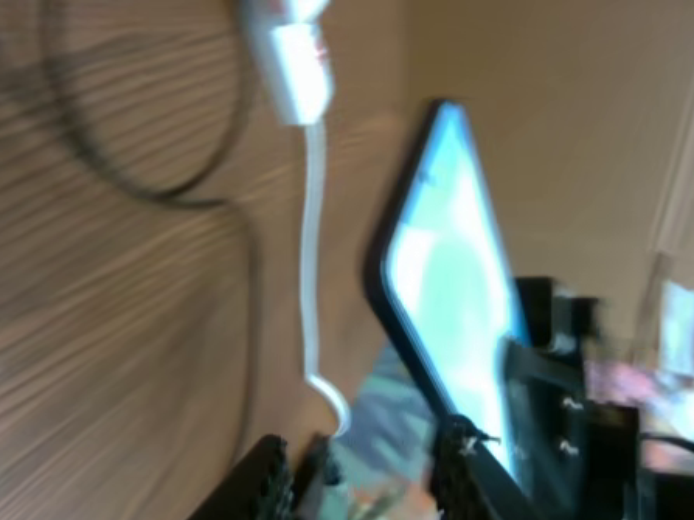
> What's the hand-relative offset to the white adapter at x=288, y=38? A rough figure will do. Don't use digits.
left: five centimetres, up: seven centimetres and forward: thirty-eight centimetres
